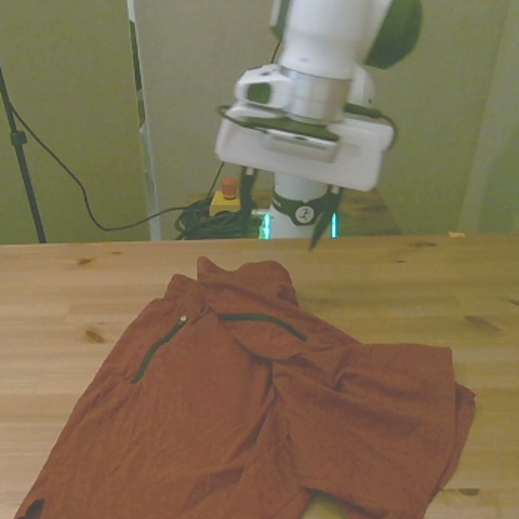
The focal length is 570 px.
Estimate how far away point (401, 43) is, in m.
0.68
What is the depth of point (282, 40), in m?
0.67
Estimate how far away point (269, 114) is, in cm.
66.4
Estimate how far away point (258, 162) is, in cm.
70.5
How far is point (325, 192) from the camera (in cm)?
71.3
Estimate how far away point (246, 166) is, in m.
0.72
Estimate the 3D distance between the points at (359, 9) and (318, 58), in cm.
6.1
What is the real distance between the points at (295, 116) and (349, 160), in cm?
8.8
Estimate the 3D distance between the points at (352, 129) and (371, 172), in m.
0.06
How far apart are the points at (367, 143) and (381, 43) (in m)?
0.12
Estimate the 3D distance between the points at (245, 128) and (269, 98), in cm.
5.3
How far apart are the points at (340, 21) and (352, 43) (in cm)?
2.9
